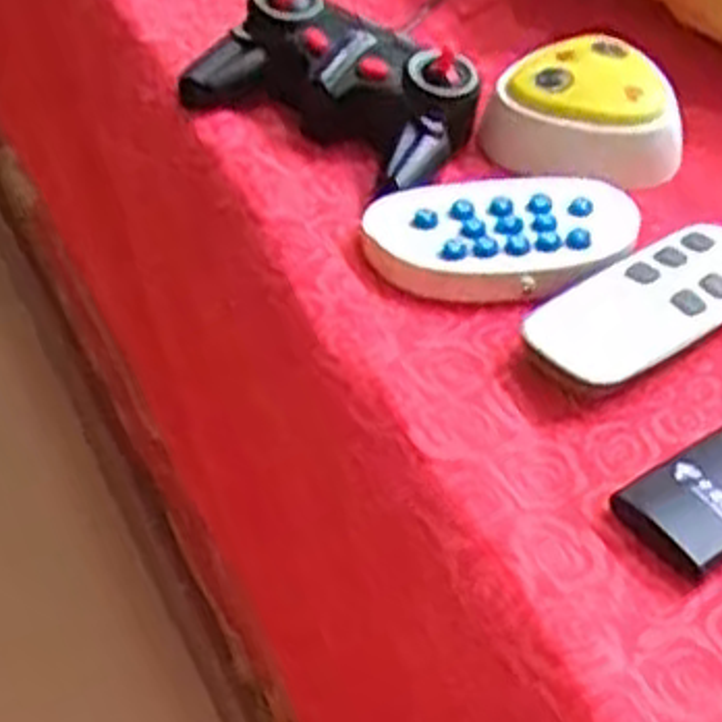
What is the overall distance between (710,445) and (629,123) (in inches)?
7.22

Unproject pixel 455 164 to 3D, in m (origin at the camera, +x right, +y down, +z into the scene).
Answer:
(0.043, -0.088, 0.563)

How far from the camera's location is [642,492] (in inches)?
16.35

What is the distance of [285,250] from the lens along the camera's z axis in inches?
20.33

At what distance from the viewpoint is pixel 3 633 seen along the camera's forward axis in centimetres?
142.6

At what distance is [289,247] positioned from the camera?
0.519 meters

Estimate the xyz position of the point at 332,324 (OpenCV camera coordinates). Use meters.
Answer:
(-0.011, -0.014, 0.475)

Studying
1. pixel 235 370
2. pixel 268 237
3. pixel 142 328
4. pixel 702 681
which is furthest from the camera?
pixel 142 328

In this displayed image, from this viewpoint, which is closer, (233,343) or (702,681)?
(702,681)

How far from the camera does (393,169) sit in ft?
1.813

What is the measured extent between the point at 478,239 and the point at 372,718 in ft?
0.677

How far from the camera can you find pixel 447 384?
458mm

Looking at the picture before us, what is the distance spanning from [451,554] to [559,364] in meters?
0.096

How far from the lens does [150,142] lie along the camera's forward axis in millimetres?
662

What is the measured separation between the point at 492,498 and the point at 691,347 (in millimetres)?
113

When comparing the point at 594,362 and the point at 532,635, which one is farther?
the point at 594,362

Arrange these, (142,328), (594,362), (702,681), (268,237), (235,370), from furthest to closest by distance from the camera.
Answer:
(142,328)
(235,370)
(268,237)
(594,362)
(702,681)

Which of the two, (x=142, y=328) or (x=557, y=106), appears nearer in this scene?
(x=557, y=106)

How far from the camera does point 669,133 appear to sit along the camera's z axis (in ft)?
1.837

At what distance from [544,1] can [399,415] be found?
334 millimetres

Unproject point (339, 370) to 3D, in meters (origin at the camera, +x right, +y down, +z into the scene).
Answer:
(-0.008, 0.004, 0.482)

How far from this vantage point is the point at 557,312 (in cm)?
47.7

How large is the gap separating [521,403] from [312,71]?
7.88 inches
